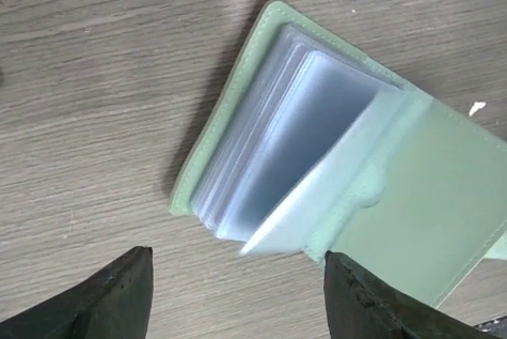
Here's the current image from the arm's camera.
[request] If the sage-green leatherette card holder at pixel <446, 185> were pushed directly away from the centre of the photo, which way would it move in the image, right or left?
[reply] right
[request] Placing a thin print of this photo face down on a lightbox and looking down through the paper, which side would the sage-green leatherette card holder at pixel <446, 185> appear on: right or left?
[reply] left
